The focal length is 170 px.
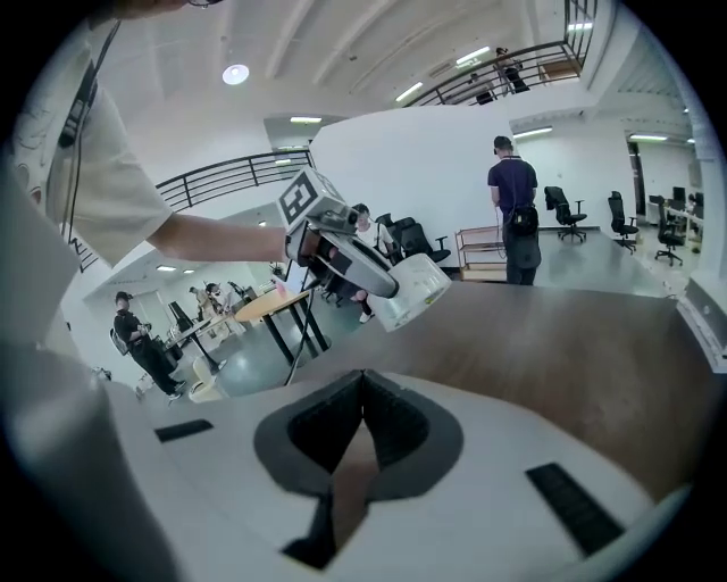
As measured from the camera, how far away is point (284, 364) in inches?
79.89

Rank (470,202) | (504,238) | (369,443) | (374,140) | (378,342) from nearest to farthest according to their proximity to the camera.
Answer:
(369,443) < (378,342) < (504,238) < (470,202) < (374,140)

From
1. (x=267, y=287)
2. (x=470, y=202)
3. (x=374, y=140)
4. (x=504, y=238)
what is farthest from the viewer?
(x=267, y=287)

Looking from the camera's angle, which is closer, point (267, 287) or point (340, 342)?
point (340, 342)

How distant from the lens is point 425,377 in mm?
344

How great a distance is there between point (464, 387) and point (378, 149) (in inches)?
143.92

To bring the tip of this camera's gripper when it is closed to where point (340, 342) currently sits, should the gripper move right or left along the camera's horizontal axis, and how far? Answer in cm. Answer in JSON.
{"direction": "left", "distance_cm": 6.9}

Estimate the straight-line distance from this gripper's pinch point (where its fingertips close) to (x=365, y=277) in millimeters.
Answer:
107

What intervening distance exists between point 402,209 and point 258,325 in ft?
13.179

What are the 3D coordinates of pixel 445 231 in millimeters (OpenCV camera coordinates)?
(1342, -925, 2534)

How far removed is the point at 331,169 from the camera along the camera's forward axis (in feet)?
12.357

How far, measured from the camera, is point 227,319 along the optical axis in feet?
11.704

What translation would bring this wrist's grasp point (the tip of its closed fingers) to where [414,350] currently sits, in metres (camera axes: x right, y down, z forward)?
(0.147, 0.113, 0.332)

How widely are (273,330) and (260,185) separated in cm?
367.4

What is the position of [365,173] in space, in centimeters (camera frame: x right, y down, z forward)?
(6.3, -236.2, 314.0)

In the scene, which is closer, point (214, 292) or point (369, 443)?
point (369, 443)

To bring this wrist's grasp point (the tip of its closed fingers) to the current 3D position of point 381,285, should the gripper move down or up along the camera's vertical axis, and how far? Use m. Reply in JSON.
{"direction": "up", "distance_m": 0.056}

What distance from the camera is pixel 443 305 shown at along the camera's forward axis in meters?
0.586

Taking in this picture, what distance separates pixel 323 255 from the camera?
0.220 metres

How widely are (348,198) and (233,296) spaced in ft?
11.574

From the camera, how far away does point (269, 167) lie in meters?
3.552

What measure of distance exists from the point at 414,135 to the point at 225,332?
5.723 m

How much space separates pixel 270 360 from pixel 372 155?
12.963 ft

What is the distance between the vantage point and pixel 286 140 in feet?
13.207

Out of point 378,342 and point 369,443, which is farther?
point 378,342

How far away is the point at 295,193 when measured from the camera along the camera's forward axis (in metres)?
0.206

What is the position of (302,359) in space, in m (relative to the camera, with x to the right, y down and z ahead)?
(-0.727, 0.867, 1.966)
